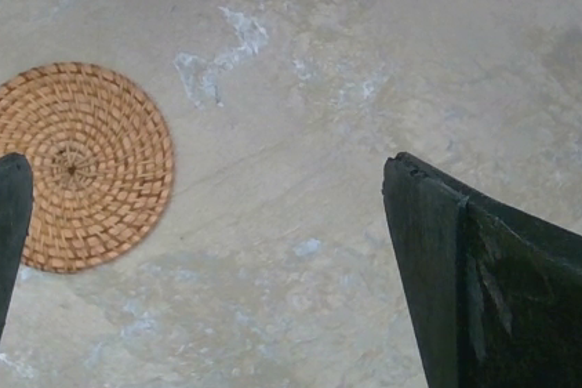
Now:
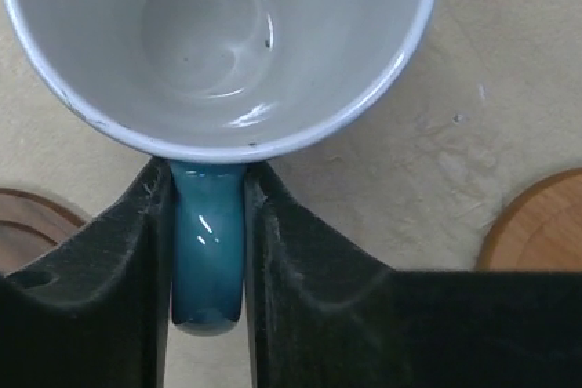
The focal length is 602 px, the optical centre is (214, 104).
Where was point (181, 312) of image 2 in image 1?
on the gripper
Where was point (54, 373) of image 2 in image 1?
on the gripper
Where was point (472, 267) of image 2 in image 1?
out of view
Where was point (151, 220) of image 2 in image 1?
on the gripper
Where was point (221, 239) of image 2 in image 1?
out of view
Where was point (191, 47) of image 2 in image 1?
out of view
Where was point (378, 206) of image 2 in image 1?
out of view
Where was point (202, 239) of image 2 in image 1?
out of view
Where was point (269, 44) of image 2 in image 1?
out of view
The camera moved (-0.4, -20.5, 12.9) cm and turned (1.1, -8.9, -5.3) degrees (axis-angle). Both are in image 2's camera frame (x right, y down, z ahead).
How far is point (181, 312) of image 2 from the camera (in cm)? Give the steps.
In image 1: it moves with the camera, so can't triangulate
Estimated depth ≈ 11.8 cm
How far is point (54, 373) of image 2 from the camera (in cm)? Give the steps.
In image 1: it moves with the camera, so can't triangulate
Estimated depth ≈ 4.3 cm
